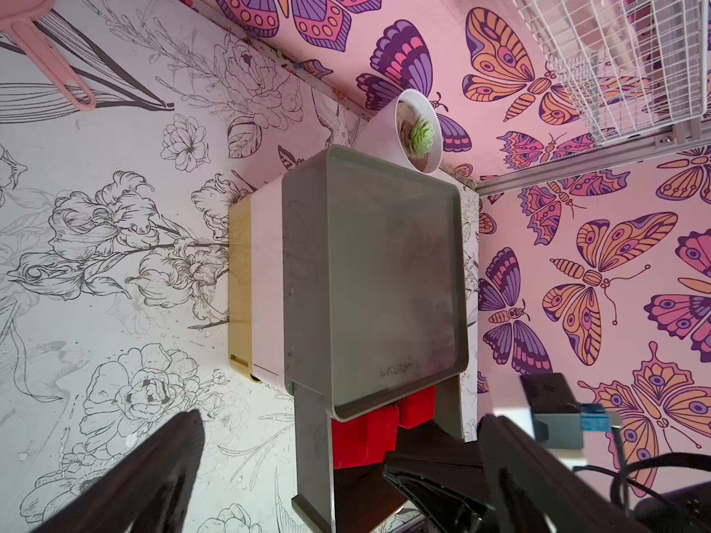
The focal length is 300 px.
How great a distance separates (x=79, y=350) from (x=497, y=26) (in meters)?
0.628

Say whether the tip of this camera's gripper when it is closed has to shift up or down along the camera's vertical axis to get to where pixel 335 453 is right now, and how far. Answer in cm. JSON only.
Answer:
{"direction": "down", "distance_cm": 10.6}

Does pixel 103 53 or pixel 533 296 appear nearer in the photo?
pixel 103 53

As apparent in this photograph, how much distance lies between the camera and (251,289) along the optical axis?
323mm

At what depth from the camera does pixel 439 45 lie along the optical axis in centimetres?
45.6

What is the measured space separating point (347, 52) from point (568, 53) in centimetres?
33.4

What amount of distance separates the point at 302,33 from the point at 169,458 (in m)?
0.520

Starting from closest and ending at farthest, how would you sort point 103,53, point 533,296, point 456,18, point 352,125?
point 103,53
point 456,18
point 352,125
point 533,296

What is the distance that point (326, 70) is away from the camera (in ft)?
1.642

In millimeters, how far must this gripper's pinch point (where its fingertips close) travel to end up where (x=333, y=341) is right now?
123

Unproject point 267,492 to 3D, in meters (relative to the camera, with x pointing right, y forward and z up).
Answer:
(-0.118, 0.399, -0.282)

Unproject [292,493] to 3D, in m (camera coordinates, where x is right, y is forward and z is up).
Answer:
(-0.090, 0.424, -0.299)

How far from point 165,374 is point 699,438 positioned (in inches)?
33.36

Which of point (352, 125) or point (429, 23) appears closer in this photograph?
point (429, 23)

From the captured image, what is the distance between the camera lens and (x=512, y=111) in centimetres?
58.8

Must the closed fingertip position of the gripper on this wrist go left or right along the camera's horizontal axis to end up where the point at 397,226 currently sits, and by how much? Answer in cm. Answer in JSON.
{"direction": "right", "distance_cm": 4.2}

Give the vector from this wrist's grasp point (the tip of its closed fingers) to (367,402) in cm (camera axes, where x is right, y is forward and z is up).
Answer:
(1.3, 15.0, -5.4)

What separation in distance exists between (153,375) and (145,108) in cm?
28.0

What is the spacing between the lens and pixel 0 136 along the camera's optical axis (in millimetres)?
252

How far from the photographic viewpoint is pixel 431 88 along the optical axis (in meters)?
0.537

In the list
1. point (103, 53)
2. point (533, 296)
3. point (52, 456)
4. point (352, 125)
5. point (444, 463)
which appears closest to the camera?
point (444, 463)

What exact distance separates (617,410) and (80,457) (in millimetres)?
867

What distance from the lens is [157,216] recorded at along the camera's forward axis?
33.0 cm

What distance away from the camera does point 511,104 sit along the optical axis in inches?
22.46

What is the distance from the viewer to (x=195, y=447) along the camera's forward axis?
8.6cm

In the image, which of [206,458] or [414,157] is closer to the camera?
[206,458]

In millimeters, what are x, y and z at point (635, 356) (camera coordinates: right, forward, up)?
(553, 619, -168)
